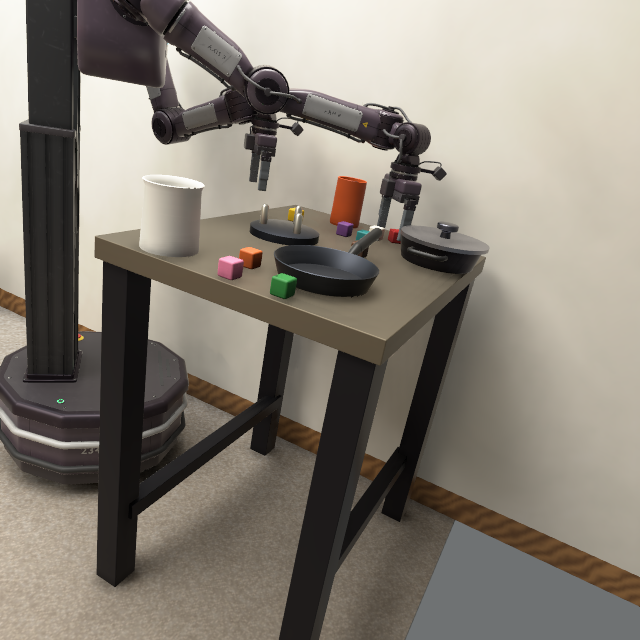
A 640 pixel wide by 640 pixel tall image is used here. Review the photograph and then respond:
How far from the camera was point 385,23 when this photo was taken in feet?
4.352

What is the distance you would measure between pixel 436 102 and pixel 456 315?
529 mm

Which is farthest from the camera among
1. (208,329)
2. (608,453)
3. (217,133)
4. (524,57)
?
(208,329)

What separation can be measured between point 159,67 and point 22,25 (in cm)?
109.3

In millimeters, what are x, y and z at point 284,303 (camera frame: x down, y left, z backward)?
(-24, 52, -780)

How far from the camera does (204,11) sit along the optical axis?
5.071 ft

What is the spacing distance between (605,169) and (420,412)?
2.396 ft

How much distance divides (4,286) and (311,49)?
1.732 m

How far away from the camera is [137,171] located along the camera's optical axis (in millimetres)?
1819

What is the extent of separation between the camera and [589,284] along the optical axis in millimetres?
1269

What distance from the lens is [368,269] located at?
937mm

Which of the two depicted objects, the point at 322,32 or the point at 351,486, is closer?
the point at 351,486

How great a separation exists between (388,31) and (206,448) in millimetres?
1144

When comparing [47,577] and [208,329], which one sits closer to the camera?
[47,577]

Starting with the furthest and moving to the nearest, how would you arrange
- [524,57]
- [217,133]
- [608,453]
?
[217,133] > [608,453] > [524,57]

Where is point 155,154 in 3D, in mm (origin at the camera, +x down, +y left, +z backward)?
(-547, 544, -1764)

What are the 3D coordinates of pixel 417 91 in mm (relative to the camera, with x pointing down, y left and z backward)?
(-571, -244, -1334)

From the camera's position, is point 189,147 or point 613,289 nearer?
point 613,289

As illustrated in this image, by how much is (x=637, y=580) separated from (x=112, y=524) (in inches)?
52.21

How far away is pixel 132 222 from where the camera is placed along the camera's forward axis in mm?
1891

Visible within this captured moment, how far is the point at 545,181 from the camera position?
1.255m

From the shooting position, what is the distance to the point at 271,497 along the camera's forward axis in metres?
1.559

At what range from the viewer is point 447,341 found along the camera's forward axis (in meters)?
1.343
